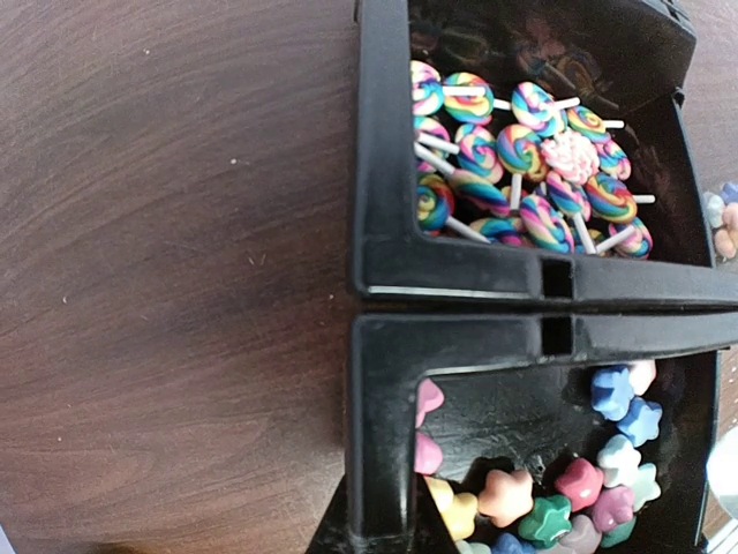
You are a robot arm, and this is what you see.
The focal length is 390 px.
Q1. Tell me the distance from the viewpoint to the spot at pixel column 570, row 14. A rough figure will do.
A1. 11 centimetres.

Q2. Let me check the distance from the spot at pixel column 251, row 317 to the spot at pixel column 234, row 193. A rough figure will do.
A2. 7 centimetres.

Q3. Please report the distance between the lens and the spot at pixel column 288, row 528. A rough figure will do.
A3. 19 centimetres.

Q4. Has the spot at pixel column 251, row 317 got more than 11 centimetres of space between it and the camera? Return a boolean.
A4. True

